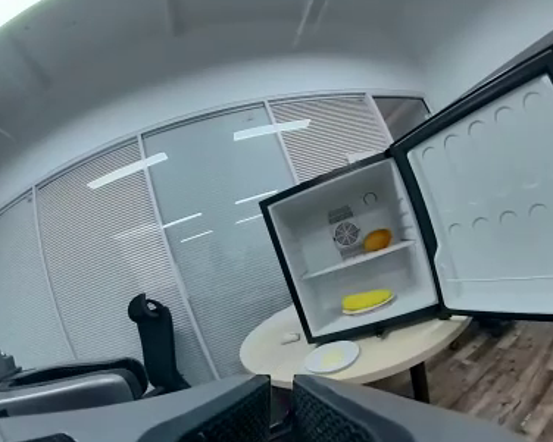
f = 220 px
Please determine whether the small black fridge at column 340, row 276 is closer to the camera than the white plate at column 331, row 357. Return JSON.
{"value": false}

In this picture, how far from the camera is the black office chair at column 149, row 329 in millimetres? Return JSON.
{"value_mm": 1161}

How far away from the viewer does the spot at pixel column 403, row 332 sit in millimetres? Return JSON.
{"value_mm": 500}

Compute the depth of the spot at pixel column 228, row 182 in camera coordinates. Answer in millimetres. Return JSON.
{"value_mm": 1741}

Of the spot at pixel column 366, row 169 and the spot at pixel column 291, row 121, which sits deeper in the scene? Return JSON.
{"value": "spot at pixel column 291, row 121"}

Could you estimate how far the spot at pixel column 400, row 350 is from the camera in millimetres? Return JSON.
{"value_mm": 426}

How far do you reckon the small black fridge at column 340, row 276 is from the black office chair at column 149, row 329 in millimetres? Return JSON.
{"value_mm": 1197}

